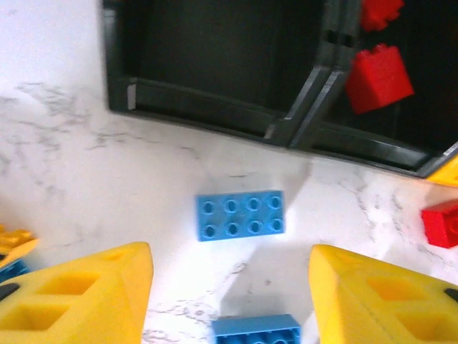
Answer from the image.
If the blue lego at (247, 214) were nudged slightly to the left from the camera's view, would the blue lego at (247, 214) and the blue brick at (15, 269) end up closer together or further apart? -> closer together
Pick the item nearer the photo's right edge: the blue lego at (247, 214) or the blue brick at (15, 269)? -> the blue lego
